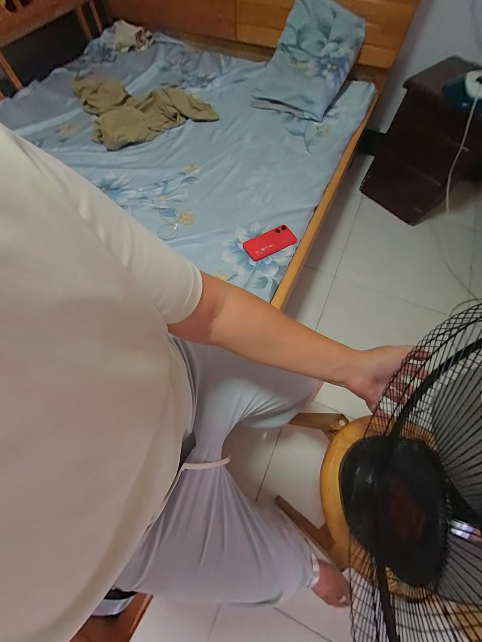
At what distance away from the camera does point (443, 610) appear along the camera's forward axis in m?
0.225

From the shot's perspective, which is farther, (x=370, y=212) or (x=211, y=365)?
(x=370, y=212)

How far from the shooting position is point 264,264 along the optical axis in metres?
0.710

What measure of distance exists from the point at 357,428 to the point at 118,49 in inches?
77.33

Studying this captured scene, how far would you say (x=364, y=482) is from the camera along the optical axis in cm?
43.6

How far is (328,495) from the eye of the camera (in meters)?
0.449

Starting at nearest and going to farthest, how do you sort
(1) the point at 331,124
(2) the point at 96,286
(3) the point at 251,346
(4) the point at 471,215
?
(2) the point at 96,286, (3) the point at 251,346, (1) the point at 331,124, (4) the point at 471,215

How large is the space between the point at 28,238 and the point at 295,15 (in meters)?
1.724

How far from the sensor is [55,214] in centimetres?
14.7

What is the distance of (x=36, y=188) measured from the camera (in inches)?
5.47

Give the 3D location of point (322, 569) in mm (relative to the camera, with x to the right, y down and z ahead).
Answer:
(228, 694, 672)

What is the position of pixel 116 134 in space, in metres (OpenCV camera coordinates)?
(-0.459, -0.690, 0.889)

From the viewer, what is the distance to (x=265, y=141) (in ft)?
3.046

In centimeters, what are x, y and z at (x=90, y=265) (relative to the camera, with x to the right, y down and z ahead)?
(-10.3, -3.8, 16.5)

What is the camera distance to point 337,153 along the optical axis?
916 millimetres

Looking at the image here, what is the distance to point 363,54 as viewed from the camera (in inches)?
40.60

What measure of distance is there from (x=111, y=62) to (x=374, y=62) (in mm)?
1301

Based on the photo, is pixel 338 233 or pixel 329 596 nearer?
pixel 329 596

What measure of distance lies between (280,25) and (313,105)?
453 millimetres

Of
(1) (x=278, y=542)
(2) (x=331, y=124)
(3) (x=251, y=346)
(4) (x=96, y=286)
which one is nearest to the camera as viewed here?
(4) (x=96, y=286)

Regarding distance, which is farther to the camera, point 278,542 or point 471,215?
point 471,215

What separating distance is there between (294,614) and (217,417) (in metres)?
0.726

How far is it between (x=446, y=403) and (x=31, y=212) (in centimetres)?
50.6
